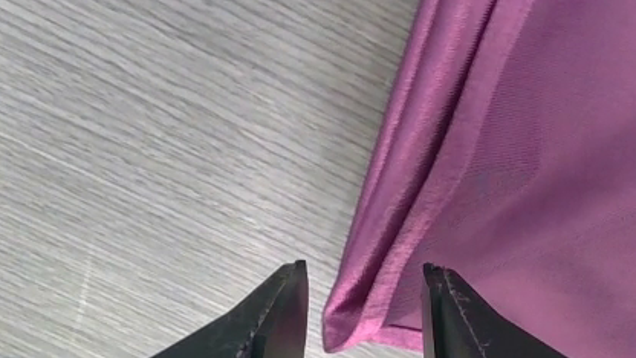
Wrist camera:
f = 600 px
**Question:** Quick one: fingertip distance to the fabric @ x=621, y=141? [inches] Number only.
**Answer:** 2.9

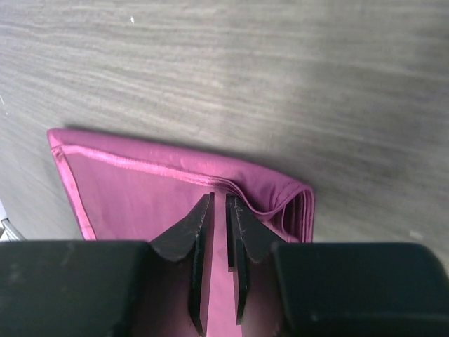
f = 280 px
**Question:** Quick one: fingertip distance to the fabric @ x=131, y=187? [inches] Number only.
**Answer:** 3.8

